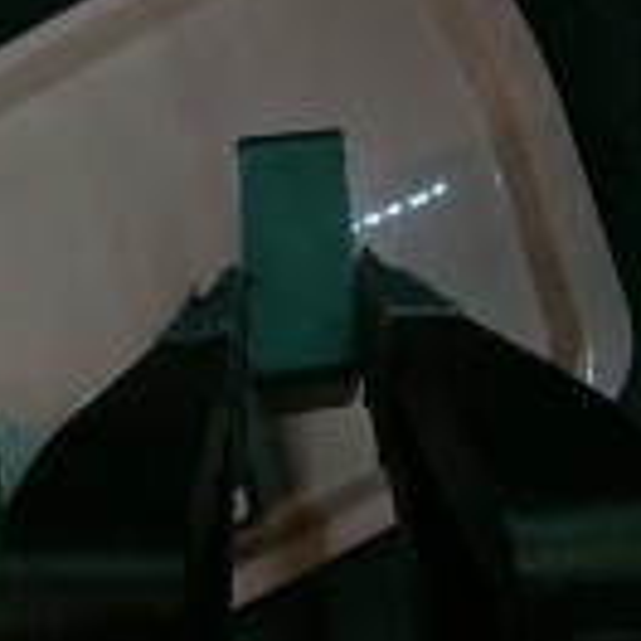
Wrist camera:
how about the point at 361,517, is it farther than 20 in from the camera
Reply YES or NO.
NO
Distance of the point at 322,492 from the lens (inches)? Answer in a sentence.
The depth of the point at 322,492 is 8.4 in.
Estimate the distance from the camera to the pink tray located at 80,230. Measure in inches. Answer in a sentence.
Along the camera's viewing axis, the pink tray located at 80,230 is 9.4 in out.
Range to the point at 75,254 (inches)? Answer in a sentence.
The camera is separated from the point at 75,254 by 9.3 in.
